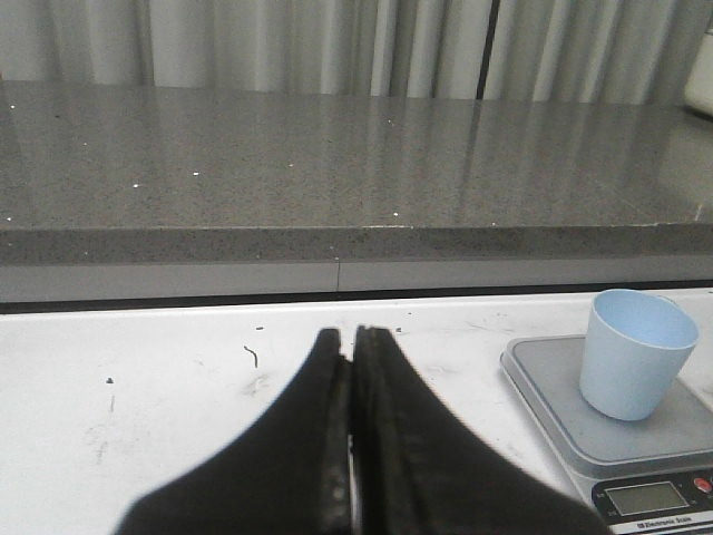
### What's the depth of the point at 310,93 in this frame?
117.5 centimeters

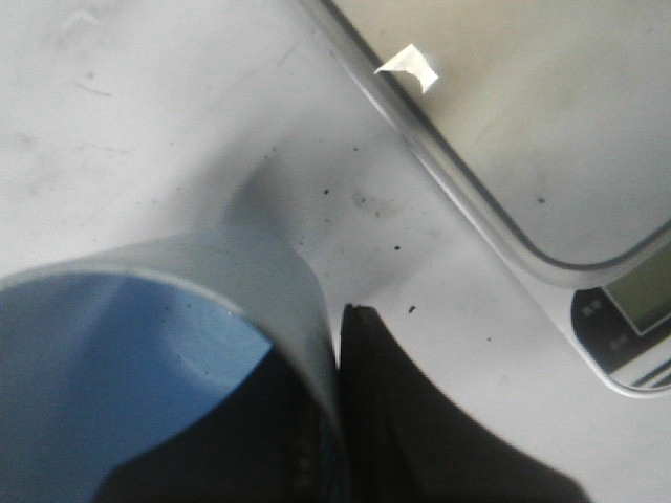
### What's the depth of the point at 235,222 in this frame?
17.2 centimeters

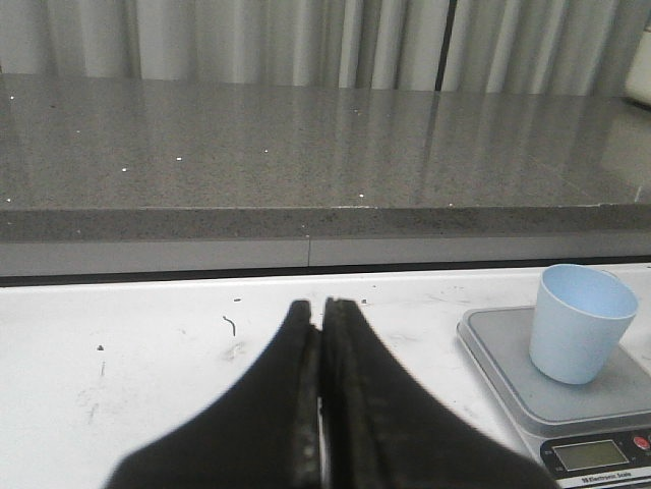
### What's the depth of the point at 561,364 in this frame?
41.9 centimeters

